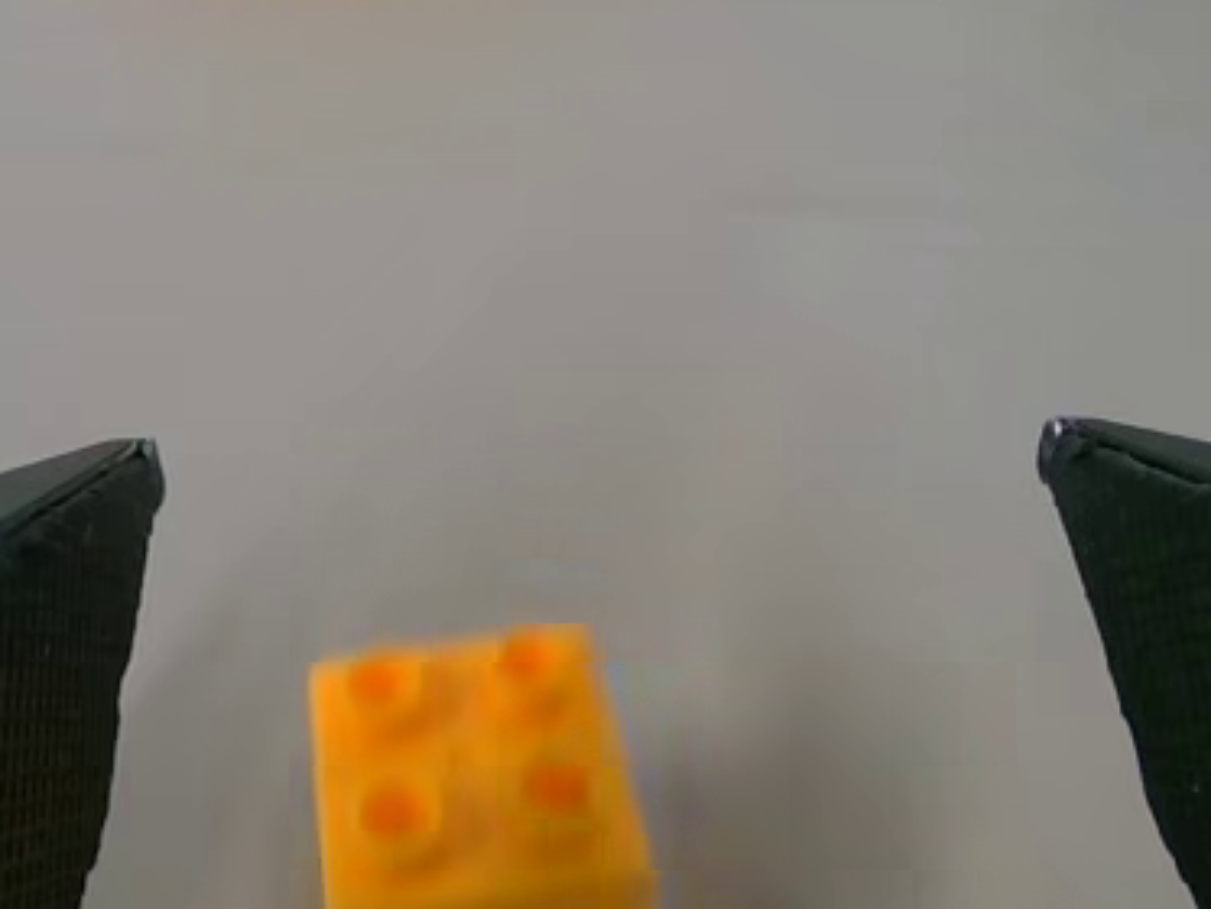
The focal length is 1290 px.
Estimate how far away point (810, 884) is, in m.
0.16
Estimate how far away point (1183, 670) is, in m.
0.08
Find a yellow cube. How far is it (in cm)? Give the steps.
Position in the image: (482, 848)
Edges: (321, 879), (641, 823)
Size in pixels = sqrt((641 - 321)^2 + (879 - 823)^2) = 325 px
True size ≈ 3.2 cm
Depth = focal length * true size / size in pixels = 1290 * 3.2 / 325 = 12.7 cm
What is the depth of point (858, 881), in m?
0.16
